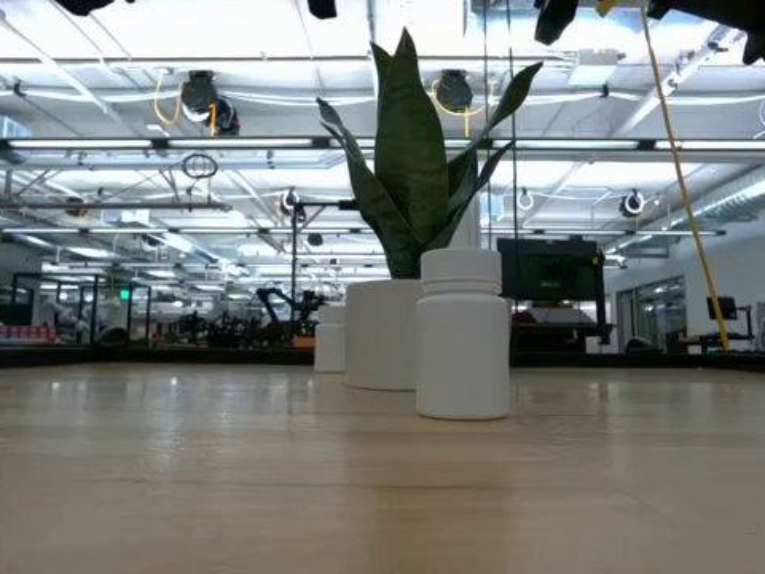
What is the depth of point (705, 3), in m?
0.326
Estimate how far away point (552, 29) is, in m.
0.390
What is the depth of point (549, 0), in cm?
40.2
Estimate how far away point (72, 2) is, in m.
0.356
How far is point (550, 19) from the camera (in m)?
0.380
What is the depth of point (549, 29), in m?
0.391
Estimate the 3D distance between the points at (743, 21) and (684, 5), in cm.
3.8
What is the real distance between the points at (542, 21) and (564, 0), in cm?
2.9
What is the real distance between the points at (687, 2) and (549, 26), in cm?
9.3
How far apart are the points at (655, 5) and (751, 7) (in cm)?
5.4
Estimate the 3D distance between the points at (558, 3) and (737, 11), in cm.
12.4
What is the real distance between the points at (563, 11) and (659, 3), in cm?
7.3
